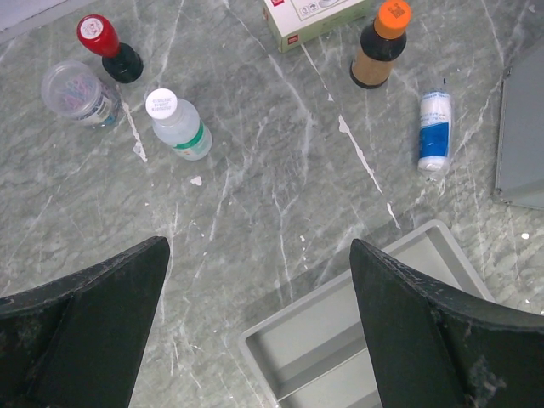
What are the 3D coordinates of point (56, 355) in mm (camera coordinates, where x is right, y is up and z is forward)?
(-49, -34, 75)

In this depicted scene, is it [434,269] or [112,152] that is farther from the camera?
[112,152]

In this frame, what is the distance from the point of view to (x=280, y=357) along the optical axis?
13.84 inches

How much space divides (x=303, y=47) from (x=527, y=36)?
258mm

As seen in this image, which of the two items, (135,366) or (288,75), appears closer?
(135,366)

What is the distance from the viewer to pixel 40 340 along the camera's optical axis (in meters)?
0.070

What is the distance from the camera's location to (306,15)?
36.0cm

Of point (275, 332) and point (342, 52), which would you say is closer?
point (275, 332)

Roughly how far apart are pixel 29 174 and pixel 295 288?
340 mm

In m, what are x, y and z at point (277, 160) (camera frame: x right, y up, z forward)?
(0.007, 0.052, 0.378)

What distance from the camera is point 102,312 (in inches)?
3.77

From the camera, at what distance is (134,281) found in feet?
0.387

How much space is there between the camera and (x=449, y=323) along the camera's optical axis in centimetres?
7.3

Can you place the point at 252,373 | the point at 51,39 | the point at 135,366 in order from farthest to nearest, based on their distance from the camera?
the point at 51,39 → the point at 252,373 → the point at 135,366

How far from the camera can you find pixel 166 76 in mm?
398

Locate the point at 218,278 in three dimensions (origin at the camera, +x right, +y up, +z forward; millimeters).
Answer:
(-57, -79, 365)

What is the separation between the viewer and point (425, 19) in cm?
39.0

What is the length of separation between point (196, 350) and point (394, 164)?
298 mm

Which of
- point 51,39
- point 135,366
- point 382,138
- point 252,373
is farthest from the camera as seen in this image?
point 51,39

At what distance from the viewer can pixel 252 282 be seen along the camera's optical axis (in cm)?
36.3

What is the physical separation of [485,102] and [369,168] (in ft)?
0.505

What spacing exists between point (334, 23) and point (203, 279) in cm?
32.5

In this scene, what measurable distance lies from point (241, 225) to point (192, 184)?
0.074 metres
